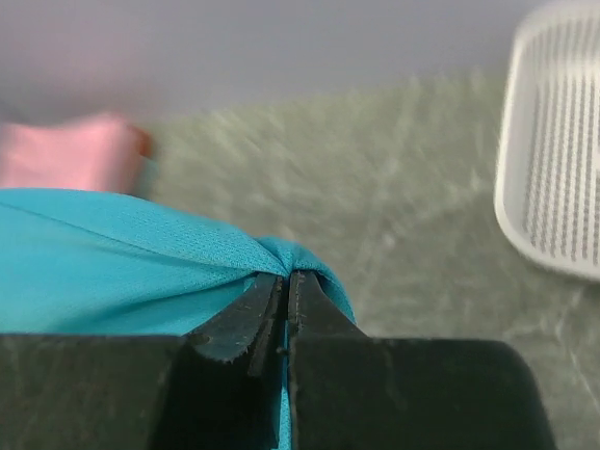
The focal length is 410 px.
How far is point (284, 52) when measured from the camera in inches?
24.77

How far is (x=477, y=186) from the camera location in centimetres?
54.7

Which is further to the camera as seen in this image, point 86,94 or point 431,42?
point 86,94

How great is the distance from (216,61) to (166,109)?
0.187 metres

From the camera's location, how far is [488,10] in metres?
0.522

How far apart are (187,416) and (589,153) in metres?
0.617

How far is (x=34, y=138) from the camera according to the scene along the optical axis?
0.765 metres

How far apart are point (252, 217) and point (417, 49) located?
1.169 ft

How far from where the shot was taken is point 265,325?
0.084 m

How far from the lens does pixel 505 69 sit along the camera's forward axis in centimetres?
60.4

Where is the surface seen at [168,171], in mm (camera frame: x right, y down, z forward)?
(-242, -98, 755)

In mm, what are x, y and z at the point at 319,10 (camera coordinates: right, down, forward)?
(27, -295, 552)

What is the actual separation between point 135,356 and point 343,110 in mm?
679

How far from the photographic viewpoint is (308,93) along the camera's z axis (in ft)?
2.315

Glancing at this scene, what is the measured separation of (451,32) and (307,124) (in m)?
0.259

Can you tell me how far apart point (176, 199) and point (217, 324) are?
671 millimetres

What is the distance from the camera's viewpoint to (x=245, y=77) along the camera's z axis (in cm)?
68.9

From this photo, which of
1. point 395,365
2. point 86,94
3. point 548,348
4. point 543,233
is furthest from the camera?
point 86,94

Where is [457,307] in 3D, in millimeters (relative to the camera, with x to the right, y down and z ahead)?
(191, 100, 495)

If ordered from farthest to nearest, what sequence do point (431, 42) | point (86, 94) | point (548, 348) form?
point (86, 94)
point (431, 42)
point (548, 348)

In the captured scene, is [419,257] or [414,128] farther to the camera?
[414,128]

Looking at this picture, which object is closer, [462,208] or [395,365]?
[395,365]

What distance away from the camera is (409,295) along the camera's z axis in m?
0.520
